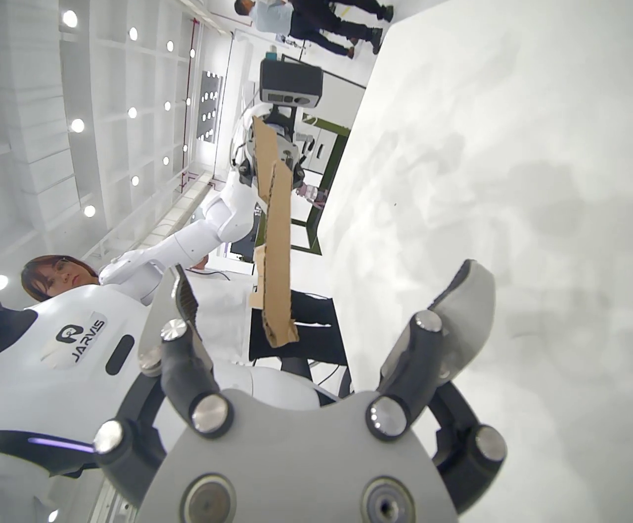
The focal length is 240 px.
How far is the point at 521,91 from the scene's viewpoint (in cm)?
20.8

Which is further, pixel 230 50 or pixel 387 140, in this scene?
pixel 230 50

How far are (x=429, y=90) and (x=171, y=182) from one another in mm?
7007

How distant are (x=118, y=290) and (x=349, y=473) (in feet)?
2.069

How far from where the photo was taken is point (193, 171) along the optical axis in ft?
21.010

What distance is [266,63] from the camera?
0.768 ft

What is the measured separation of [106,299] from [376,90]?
0.720m

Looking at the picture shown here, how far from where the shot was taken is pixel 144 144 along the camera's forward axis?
16.318ft

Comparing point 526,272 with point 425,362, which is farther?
point 526,272

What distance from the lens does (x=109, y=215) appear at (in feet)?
14.855

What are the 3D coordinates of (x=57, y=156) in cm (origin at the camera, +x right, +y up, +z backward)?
(-392.9, 136.0, -334.8)

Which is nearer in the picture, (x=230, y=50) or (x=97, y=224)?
(x=97, y=224)

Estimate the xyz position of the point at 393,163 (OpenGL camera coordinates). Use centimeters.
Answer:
(15.2, 14.9, -42.5)

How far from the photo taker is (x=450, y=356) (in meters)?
0.070

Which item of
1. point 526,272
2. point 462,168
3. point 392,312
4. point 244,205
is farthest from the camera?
point 244,205

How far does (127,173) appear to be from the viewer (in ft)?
15.399

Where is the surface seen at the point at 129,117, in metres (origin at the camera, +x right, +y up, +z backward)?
(-3.527, 2.477, -4.382)

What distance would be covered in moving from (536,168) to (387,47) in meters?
0.513

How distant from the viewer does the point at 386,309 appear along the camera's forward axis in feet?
1.217

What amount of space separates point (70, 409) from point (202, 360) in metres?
0.409

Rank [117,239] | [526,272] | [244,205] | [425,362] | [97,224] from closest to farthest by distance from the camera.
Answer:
1. [425,362]
2. [526,272]
3. [244,205]
4. [97,224]
5. [117,239]

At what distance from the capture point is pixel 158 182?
5745mm

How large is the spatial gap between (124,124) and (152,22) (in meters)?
1.950
